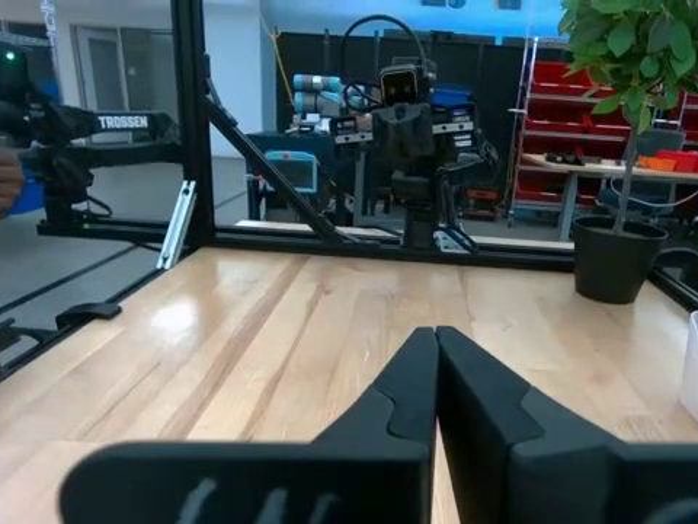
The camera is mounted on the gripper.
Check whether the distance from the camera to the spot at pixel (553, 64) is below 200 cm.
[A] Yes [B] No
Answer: [B] No
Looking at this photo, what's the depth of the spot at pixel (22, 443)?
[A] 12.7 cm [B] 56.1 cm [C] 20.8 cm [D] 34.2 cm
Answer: [D] 34.2 cm
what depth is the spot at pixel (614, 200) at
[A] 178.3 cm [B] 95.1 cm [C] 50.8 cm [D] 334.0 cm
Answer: [D] 334.0 cm
